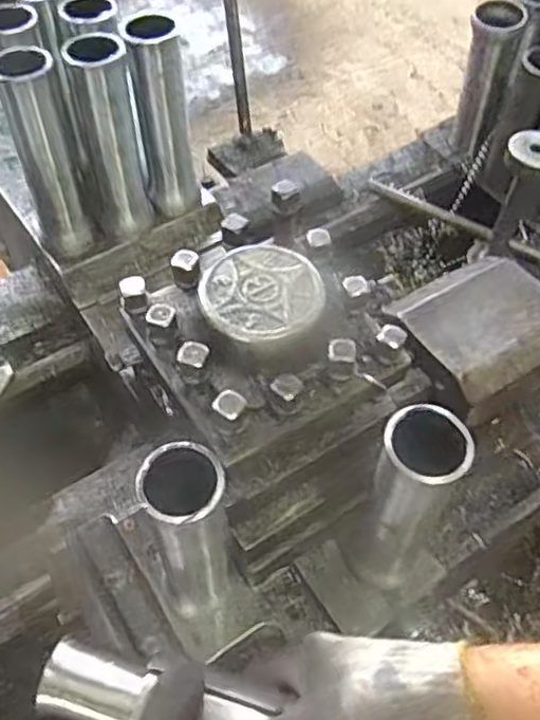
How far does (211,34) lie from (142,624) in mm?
2352

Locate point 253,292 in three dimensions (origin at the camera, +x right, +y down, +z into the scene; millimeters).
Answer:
(-11, -44, 451)

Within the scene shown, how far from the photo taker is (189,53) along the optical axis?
8.024ft

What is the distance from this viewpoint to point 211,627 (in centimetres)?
53.9

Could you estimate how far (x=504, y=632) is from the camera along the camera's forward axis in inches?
54.02

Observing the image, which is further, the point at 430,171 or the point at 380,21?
the point at 380,21

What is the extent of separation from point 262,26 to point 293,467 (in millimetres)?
2484

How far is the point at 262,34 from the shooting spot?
8.407ft

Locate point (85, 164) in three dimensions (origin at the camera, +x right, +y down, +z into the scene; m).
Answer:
(-0.169, -0.179, 0.626)

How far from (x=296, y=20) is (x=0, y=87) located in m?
2.355

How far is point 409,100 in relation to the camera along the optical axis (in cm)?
229.3

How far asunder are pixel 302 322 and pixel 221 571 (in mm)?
229

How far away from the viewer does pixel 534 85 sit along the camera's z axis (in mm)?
763

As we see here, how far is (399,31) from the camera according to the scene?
8.457 ft

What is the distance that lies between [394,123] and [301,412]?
6.572 feet

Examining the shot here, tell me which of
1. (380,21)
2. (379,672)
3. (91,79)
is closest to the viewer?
(379,672)

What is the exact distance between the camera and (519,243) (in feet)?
2.660

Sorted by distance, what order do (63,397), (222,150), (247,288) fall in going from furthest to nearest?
(222,150) → (63,397) → (247,288)

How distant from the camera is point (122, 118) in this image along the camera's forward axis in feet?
1.996

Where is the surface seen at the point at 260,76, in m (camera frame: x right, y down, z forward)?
(-0.034, -0.995, 2.405)

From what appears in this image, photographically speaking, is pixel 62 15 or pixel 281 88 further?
pixel 281 88

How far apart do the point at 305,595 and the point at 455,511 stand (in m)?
0.149

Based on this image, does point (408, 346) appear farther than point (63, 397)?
No
